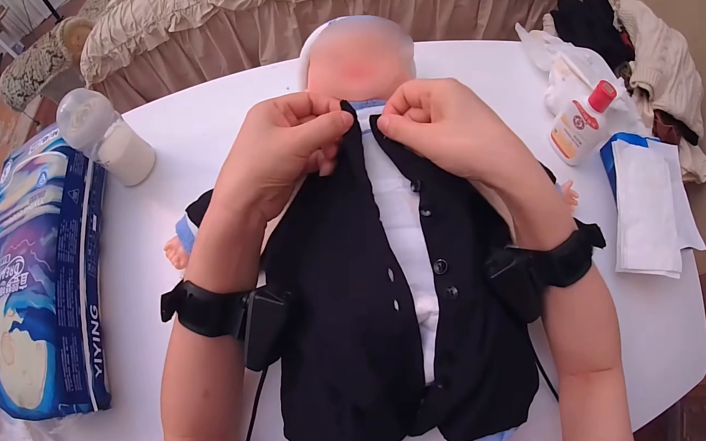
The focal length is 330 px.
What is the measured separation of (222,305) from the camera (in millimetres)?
217

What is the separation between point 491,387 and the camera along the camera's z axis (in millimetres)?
207

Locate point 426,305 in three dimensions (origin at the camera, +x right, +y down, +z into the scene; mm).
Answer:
(47, 54, 207)

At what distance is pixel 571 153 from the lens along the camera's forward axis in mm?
346

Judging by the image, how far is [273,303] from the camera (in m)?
0.214

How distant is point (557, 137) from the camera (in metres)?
0.355

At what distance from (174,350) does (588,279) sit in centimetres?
33.5

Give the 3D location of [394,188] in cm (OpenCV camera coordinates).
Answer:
(3.1, -2.4, 24.9)

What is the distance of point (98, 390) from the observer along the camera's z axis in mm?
255

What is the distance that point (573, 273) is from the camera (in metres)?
0.207

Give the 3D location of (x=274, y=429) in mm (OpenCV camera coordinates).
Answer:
(-72, 190, 256)

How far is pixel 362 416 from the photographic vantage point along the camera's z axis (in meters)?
0.216

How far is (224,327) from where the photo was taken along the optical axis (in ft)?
0.726
